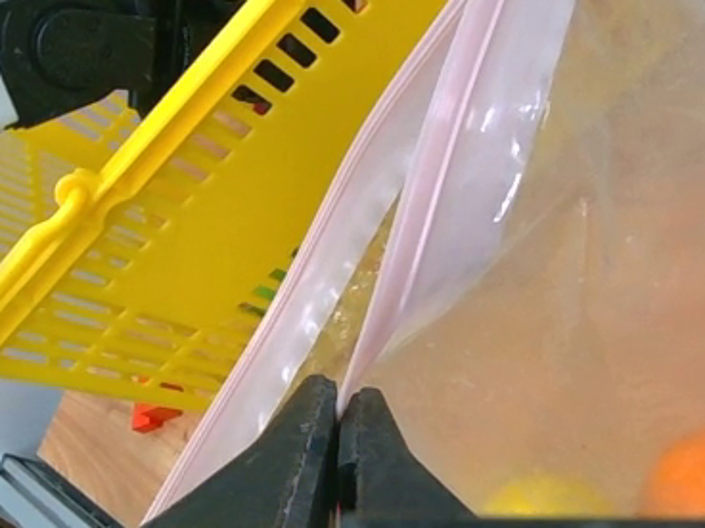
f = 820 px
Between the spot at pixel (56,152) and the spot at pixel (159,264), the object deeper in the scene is the spot at pixel (56,152).
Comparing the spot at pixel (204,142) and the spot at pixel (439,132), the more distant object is the spot at pixel (204,142).
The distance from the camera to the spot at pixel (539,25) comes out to 14 cm.
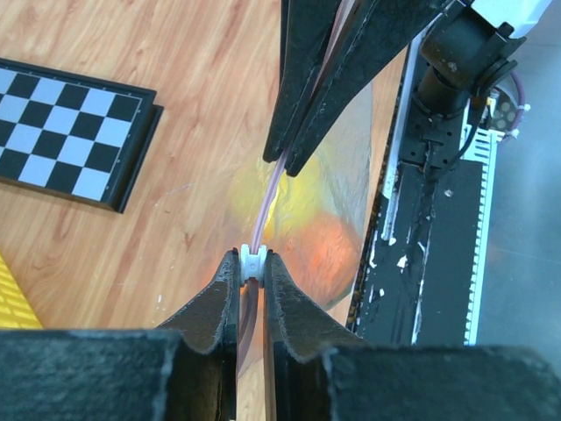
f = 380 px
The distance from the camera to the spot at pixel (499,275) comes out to 45 cm.
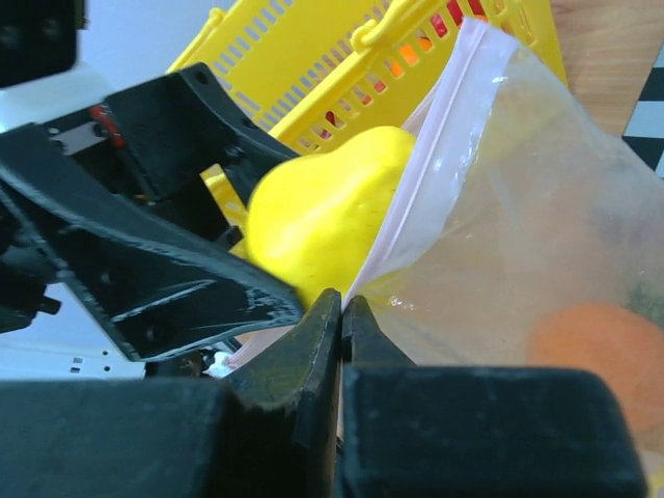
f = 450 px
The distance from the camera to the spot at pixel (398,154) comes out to 14 cm.
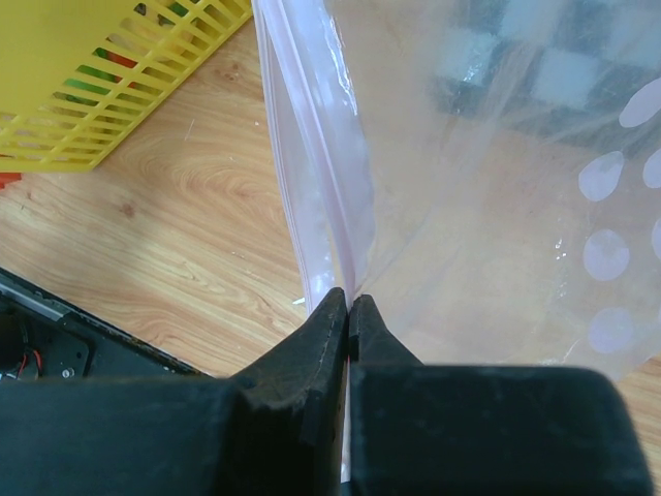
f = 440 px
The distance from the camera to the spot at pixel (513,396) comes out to 3 cm.
